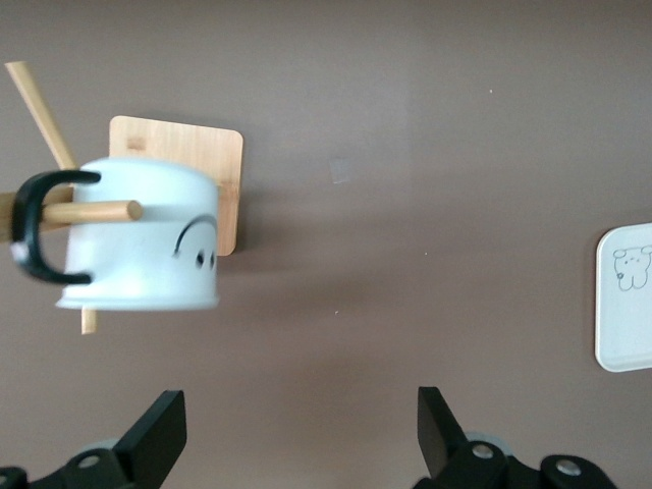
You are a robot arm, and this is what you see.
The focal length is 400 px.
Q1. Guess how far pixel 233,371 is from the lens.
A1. 55.4 centimeters

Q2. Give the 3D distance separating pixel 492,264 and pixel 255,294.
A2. 32.8 centimeters

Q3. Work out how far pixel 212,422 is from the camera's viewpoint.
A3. 56.7 centimeters

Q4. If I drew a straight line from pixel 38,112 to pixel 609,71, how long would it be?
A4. 61.7 centimeters

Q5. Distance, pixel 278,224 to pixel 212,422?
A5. 30.5 centimeters

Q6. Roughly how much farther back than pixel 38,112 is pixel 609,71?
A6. 25.3 centimeters

